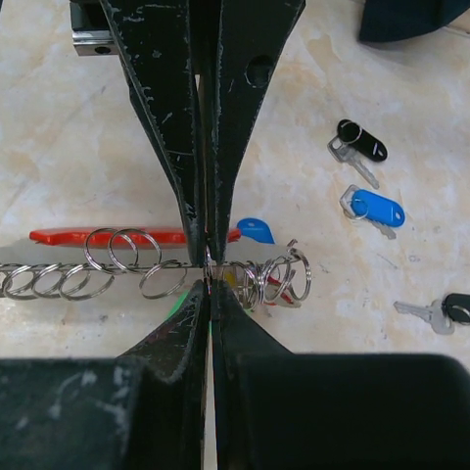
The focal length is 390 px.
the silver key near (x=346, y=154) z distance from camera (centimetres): 30.2
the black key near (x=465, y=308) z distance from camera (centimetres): 28.8
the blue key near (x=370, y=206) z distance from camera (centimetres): 28.9
